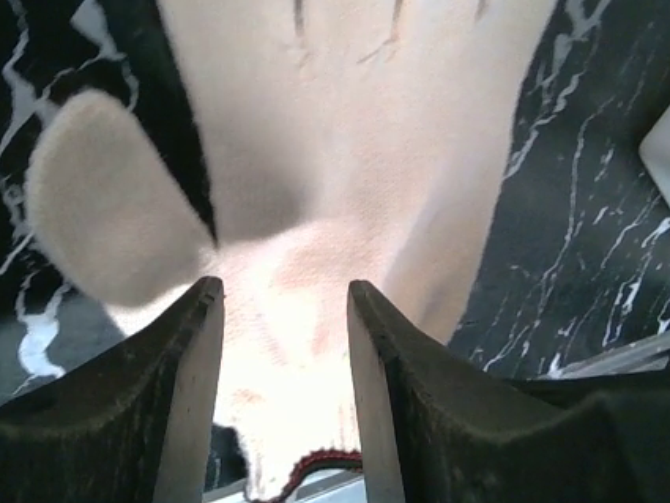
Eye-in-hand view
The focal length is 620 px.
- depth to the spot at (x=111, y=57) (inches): 4.7
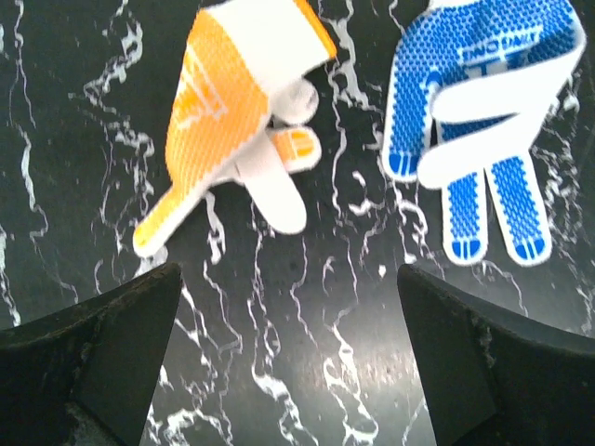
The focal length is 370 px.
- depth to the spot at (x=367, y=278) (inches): 10.4
